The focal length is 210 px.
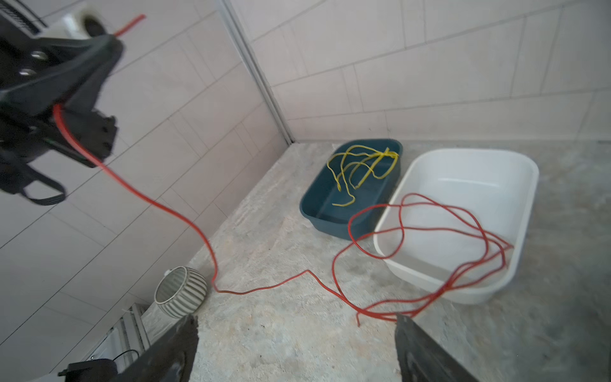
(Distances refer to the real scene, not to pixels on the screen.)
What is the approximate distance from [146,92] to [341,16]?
50.7 cm

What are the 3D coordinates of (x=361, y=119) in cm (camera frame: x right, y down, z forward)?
(19.5, -23.4, 62.6)

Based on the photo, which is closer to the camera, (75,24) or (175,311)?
(75,24)

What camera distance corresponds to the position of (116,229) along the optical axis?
56.0 cm

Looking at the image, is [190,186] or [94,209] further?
[190,186]

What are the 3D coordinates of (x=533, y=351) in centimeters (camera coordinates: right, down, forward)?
(26.8, 15.1, 23.9)

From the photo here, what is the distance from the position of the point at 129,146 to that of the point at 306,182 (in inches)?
18.63

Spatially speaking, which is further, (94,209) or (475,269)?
(94,209)

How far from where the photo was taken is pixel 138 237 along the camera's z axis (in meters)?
0.596

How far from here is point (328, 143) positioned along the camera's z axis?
711 millimetres

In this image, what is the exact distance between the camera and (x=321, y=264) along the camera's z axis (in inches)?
16.90

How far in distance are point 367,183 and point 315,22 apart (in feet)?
1.263

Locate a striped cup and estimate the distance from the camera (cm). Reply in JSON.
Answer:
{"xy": [180, 291], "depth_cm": 45.2}

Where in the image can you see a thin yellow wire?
(363,155)

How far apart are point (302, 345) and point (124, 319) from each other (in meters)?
0.541

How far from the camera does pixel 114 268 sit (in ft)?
1.872

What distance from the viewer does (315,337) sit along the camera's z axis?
349 mm

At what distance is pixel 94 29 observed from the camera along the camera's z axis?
0.221 metres

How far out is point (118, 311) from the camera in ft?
1.952

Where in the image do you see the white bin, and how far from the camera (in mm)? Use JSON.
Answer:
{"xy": [462, 152], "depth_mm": 376}
